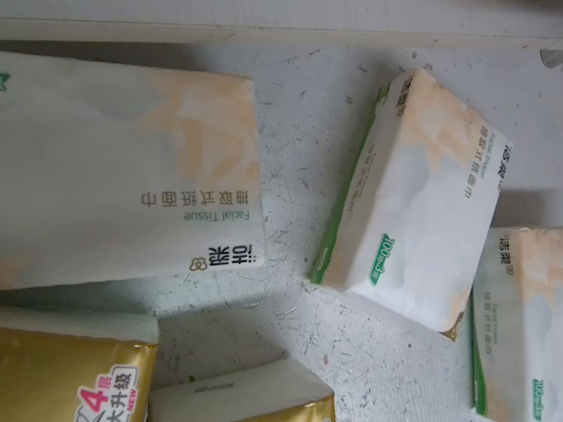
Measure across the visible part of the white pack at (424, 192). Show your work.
Physical size: about 12.8 cm
Edge pixels: (382, 307), (459, 99)
Size in the image = sqrt((459 - 382)^2 + (307 - 99)^2) = 222 px
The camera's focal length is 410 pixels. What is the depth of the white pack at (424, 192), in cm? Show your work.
Depth = focal length * physical size / size in the image = 410 * 12.8 / 222 = 23.6 cm
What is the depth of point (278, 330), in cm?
25.5
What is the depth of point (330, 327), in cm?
27.0
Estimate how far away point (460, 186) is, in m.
0.244
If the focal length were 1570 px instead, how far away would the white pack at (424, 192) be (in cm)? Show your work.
Depth = focal length * physical size / size in the image = 1570 * 12.8 / 222 = 90.5 cm
